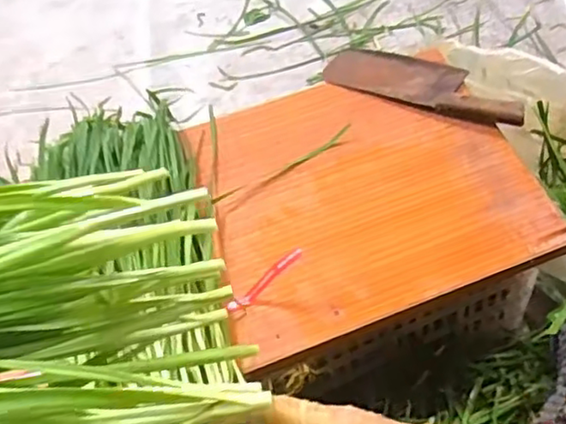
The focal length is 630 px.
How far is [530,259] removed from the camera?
25.37 inches

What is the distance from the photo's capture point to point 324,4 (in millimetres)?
1535

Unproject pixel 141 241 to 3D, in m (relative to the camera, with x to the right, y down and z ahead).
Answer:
(-0.070, 0.015, 0.332)

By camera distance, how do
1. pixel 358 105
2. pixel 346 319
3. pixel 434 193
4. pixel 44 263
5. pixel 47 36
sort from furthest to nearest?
pixel 47 36
pixel 358 105
pixel 434 193
pixel 346 319
pixel 44 263

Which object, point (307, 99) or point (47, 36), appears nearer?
point (307, 99)

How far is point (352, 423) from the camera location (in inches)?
13.41

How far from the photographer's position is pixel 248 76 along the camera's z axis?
1397mm

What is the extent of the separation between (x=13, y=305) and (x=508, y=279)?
617 millimetres

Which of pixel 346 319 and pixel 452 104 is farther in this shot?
pixel 452 104

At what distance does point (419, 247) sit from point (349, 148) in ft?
0.555

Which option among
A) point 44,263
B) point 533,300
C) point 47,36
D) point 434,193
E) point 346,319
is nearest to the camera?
point 44,263

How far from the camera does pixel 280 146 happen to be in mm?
809

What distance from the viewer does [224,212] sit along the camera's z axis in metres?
0.754

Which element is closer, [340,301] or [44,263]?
[44,263]

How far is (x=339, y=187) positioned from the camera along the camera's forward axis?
2.466 feet

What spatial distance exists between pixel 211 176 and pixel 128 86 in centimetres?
72.4

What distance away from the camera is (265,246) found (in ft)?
2.363

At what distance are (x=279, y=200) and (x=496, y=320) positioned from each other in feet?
1.138

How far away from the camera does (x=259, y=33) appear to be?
1505mm

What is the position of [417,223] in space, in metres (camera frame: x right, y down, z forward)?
(0.154, 0.013, 0.706)

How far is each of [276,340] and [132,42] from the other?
1089 millimetres

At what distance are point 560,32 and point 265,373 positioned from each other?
1104mm

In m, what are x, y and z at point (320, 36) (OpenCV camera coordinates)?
(0.088, -0.405, 1.456)
